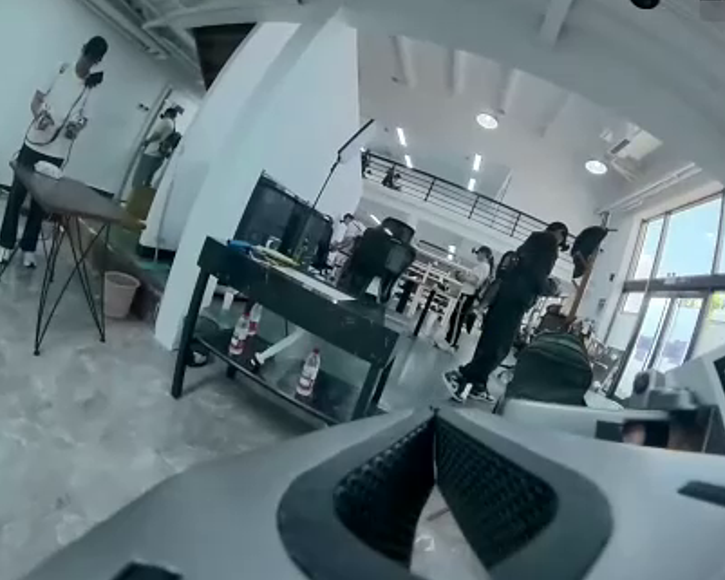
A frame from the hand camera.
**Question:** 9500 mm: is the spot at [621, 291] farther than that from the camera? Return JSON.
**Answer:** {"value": false}

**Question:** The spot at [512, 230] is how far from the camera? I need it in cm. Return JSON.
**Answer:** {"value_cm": 616.7}

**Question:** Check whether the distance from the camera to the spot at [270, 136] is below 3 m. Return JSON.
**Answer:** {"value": true}

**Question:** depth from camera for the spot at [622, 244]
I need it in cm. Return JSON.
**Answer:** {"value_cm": 480.4}

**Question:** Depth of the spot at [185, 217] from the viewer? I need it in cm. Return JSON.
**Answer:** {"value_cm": 230.5}

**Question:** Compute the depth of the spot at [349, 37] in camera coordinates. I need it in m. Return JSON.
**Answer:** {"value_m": 2.773}

